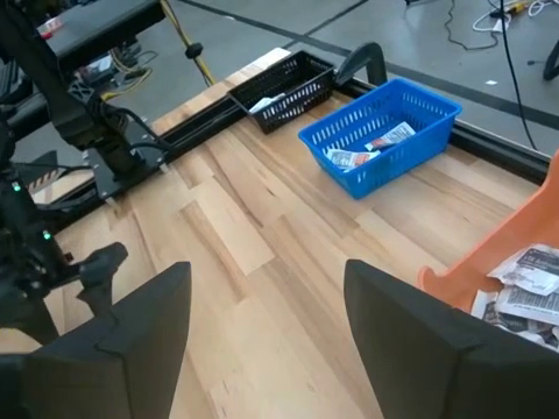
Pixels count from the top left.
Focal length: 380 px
With the camera held level facing south, which way from centre lies the blue bin seen at <397, 103>, east or west?
Answer: west
Is a small rightward camera yaw a good way to centre the blue bin seen at <397, 103>?
Answer: yes
